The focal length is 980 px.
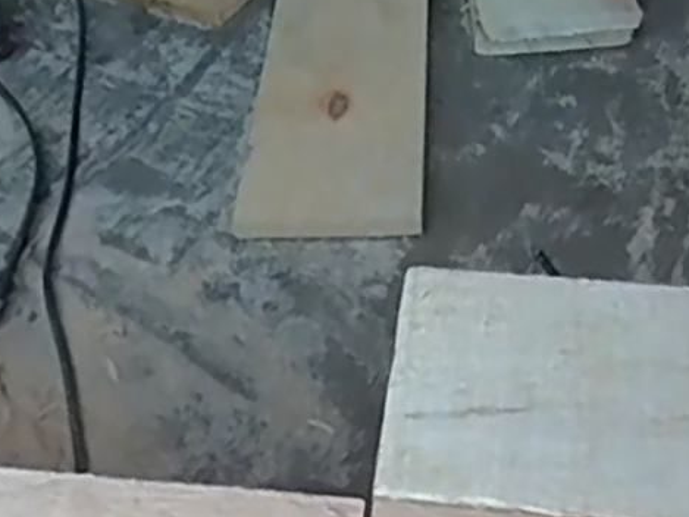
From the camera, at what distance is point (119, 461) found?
0.687m

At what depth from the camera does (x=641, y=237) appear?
2.493 feet

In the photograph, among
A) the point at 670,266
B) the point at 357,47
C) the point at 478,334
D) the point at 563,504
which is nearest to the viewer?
the point at 563,504

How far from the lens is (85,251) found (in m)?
0.800

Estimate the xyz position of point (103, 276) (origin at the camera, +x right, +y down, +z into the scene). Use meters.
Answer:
(-0.184, 0.013, 0.783)

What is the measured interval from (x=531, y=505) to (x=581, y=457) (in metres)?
0.027

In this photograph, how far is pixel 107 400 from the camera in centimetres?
71.5

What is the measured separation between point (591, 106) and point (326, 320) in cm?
31.1

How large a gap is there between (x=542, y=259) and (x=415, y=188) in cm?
11.6

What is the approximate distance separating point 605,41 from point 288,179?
1.067ft

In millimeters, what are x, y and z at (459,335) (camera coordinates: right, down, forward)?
(48, 32, 406)

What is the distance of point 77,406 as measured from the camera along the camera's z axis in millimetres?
713

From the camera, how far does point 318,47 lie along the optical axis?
87.7cm

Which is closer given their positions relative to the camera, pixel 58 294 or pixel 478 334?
pixel 478 334

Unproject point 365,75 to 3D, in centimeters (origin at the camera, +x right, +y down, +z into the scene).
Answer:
(1.8, -16.0, 84.8)

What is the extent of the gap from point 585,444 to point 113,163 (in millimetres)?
582

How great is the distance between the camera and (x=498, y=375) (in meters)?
0.393

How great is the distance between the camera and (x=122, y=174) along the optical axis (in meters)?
0.848

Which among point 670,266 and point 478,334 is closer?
point 478,334

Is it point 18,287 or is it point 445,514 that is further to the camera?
point 18,287

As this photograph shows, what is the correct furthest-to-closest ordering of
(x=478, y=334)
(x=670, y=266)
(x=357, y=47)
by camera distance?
(x=357, y=47) → (x=670, y=266) → (x=478, y=334)

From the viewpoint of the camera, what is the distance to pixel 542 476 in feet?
1.208

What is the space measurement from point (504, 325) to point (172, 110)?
55.3 cm
